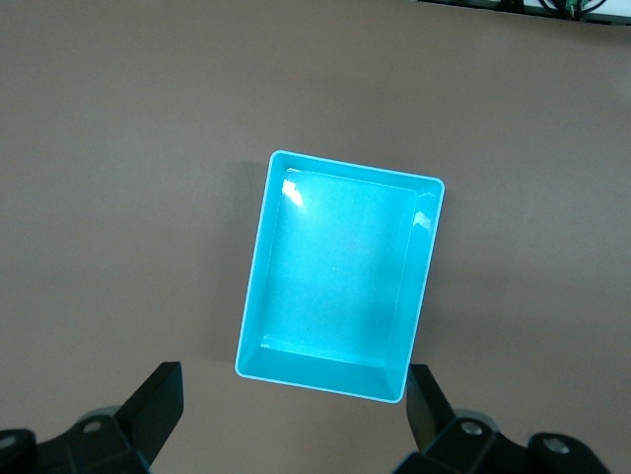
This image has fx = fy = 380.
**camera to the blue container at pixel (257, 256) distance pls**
0.547 m

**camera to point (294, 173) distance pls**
0.619 m

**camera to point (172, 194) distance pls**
0.622 m

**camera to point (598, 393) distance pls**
0.643 m

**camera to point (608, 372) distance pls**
0.641 m

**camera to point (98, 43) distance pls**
0.605 m

